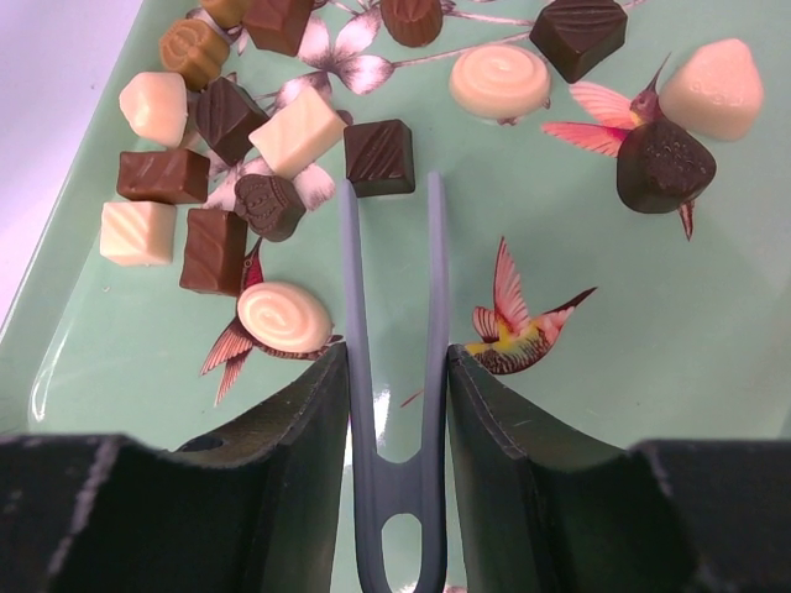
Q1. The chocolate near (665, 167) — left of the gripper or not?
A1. No.

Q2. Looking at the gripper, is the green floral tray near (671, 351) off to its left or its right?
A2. For the green floral tray near (671, 351), it's right.

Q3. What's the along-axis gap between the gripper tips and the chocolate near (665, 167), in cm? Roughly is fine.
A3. The chocolate near (665, 167): 6 centimetres.

